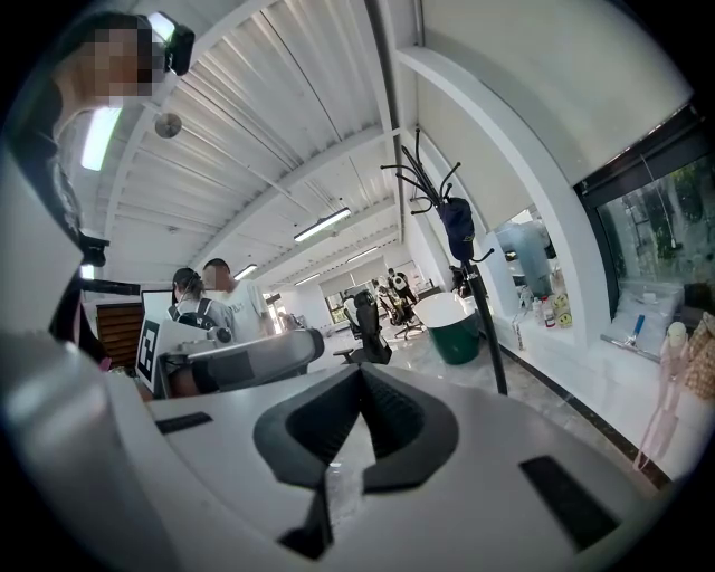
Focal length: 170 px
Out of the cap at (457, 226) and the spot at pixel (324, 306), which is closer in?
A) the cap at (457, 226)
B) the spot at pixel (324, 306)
A

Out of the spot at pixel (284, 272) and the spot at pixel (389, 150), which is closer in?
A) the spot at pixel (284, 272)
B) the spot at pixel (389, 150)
B

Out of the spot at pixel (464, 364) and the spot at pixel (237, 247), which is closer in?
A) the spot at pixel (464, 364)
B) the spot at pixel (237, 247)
A

